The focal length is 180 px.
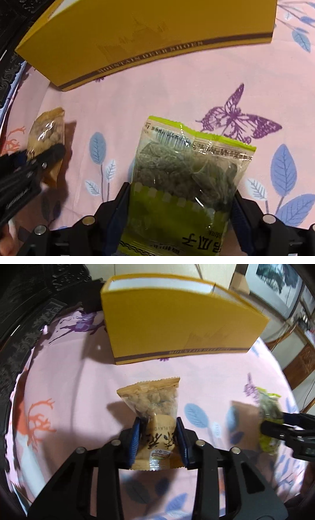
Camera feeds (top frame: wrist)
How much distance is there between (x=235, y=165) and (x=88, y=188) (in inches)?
6.19

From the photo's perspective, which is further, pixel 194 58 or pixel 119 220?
pixel 194 58

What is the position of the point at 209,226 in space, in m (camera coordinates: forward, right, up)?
(0.090, 0.029, -0.057)

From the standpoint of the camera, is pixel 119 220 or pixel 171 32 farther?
pixel 171 32

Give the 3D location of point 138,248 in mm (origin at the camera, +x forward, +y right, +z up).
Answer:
(98, -15, -78)

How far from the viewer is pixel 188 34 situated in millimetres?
182

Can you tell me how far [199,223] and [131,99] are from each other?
0.157m

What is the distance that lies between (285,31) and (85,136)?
30.6cm

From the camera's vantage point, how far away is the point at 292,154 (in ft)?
0.405

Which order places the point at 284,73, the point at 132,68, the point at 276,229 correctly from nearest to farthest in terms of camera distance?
1. the point at 276,229
2. the point at 284,73
3. the point at 132,68

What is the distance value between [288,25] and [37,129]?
0.364 metres

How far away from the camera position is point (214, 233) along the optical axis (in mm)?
88

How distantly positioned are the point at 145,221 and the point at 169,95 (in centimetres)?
13.3

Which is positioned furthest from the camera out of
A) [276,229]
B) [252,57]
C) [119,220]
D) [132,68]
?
[132,68]

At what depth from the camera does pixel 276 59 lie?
0.539 ft

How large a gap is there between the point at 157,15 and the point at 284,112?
0.524ft

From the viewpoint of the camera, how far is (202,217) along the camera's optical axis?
9.3 centimetres

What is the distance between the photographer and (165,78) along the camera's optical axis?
0.205 m

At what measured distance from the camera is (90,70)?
23.4 centimetres

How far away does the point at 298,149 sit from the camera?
0.122m

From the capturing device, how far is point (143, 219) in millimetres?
102

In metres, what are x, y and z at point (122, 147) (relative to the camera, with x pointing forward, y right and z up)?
(0.188, -0.037, -0.020)
